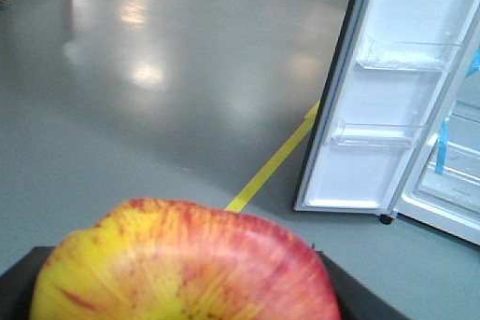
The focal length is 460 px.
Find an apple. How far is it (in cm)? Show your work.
Position in the image: (190, 295)
Edges: (32, 302), (335, 302)
Size in the image = 335 - 32 = 303 px
True size ~ 5.8 cm
Depth = focal length * true size / size in the image = 460 * 5.8 / 303 = 8.8 cm
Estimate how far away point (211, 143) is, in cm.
217.7
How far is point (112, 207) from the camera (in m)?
1.77
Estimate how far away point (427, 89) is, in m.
1.44
